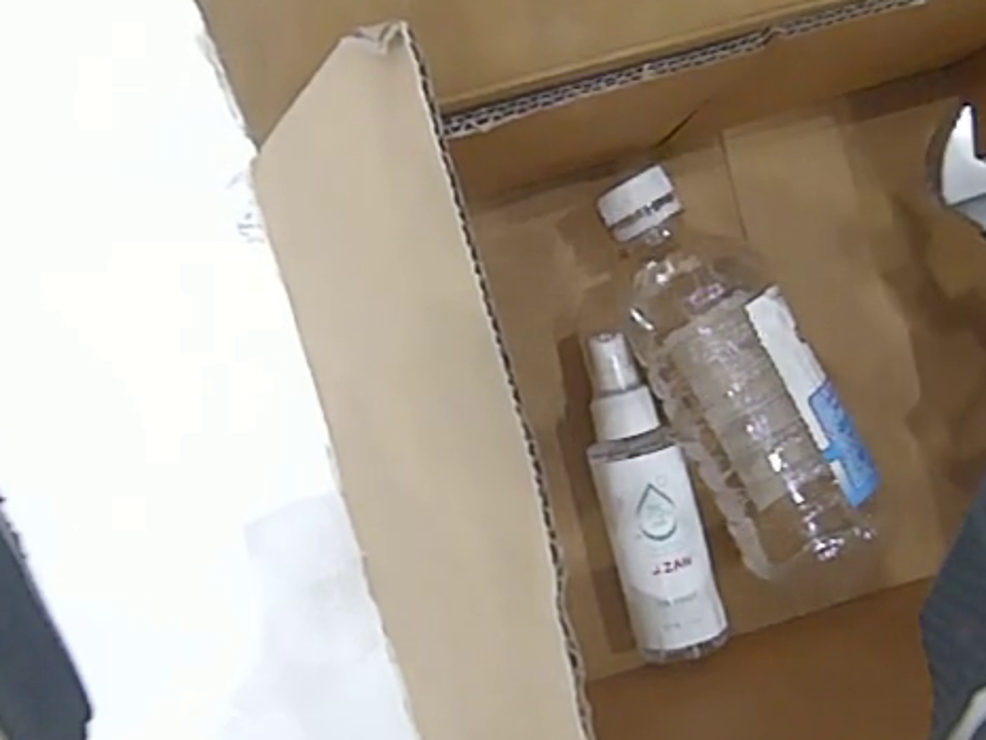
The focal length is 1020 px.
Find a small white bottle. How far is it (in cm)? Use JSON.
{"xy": [635, 461], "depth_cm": 41.4}
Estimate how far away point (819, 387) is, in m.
0.396
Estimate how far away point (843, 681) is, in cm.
38.2
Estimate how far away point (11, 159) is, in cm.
42.8
